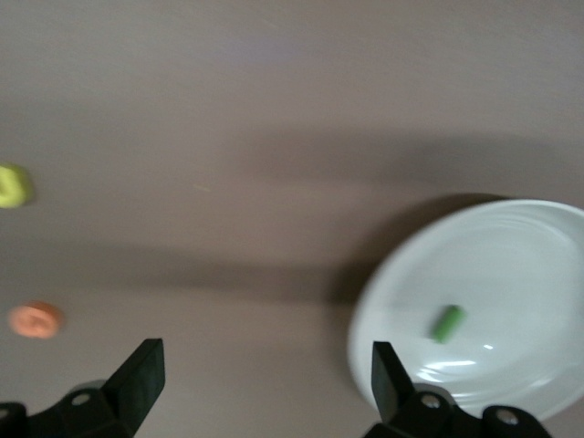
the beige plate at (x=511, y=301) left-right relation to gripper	Right
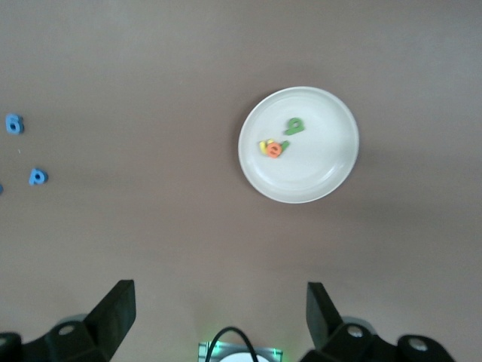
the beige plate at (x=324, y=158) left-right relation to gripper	Right
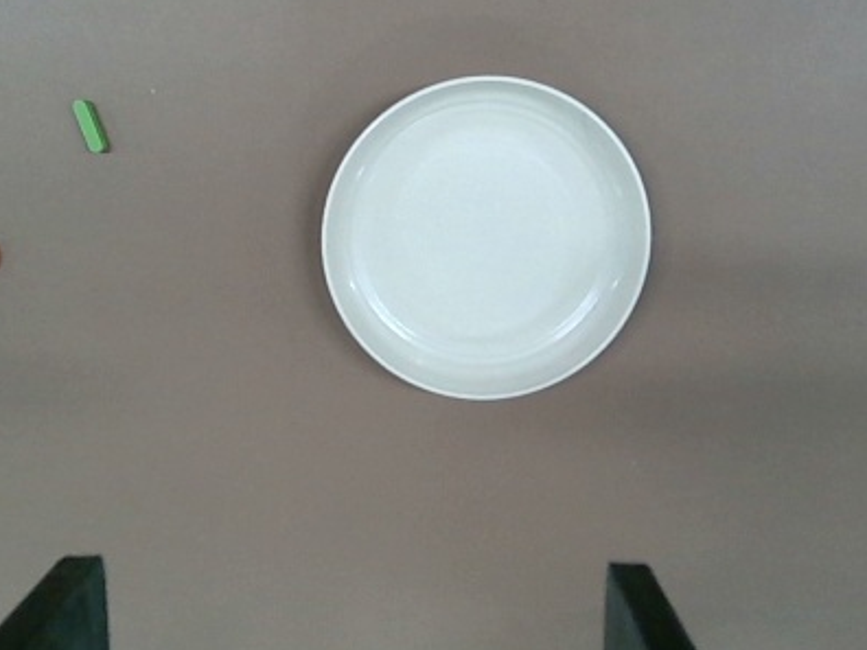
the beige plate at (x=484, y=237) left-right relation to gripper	Right
